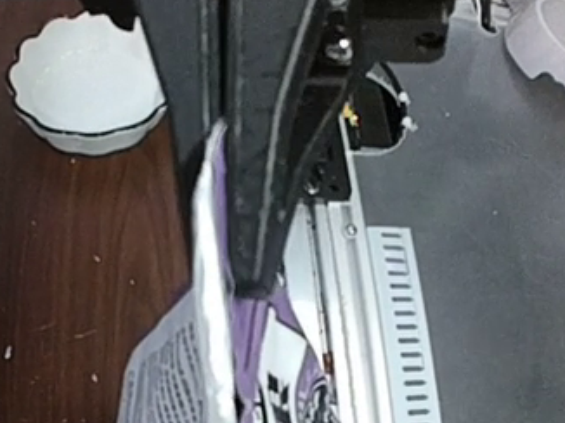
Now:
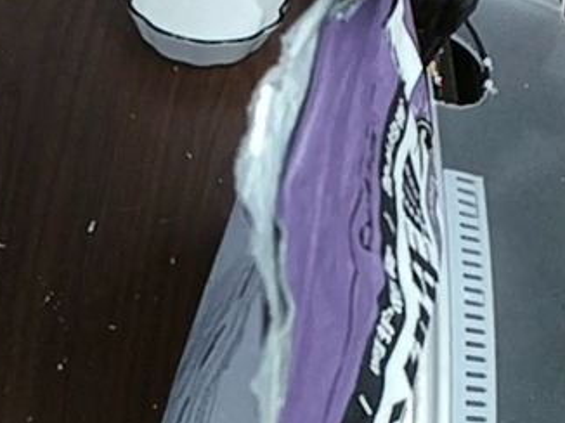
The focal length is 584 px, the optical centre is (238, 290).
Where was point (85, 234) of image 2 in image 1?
[3, 362]
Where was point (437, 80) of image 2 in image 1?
[353, 120]
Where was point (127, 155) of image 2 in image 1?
[33, 268]
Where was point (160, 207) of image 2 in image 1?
[74, 321]
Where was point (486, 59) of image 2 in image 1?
[401, 94]
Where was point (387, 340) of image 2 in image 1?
out of view
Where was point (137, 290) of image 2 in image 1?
[64, 414]
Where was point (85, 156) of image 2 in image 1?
out of view
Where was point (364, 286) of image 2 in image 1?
out of view
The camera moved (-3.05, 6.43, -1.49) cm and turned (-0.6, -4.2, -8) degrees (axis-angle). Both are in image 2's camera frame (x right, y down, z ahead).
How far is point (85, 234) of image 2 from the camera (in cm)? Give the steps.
Same point in image 1: (3, 362)
Lens distortion: too large to triangulate
Depth: about 40.9 cm
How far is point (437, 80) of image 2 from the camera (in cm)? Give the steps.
Same point in image 1: (353, 120)
Lens distortion: too large to triangulate
Depth: about 50.1 cm
